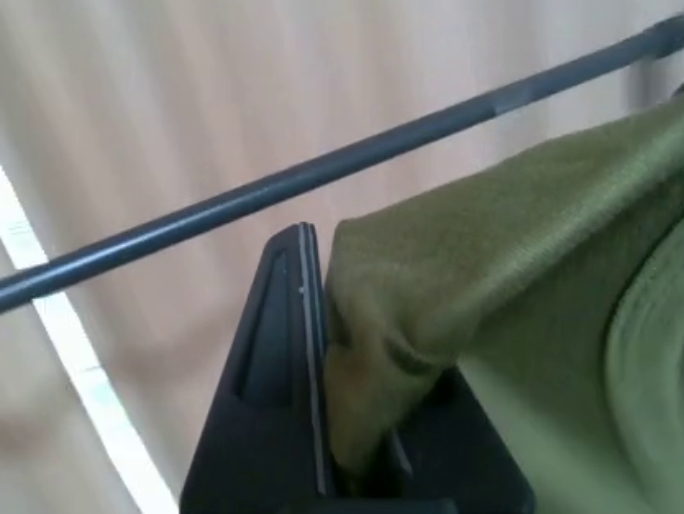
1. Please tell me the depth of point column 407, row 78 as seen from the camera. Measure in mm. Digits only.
631
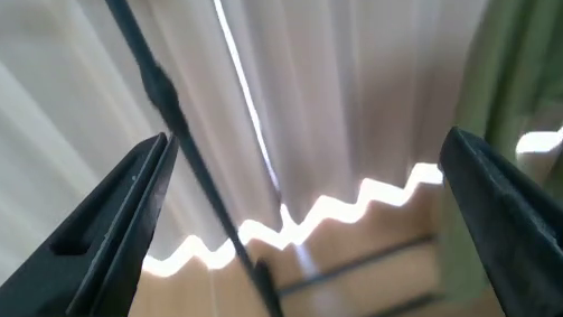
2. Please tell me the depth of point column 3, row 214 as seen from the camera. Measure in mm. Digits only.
792
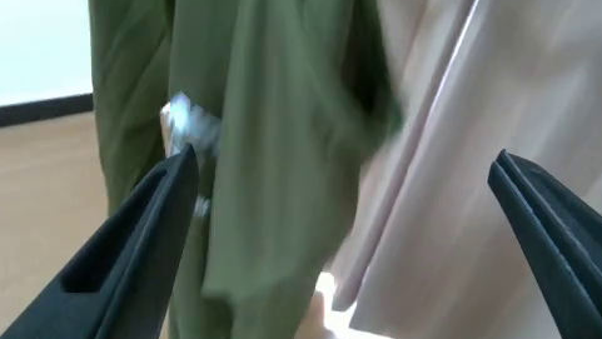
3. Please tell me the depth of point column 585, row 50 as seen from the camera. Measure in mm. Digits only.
456
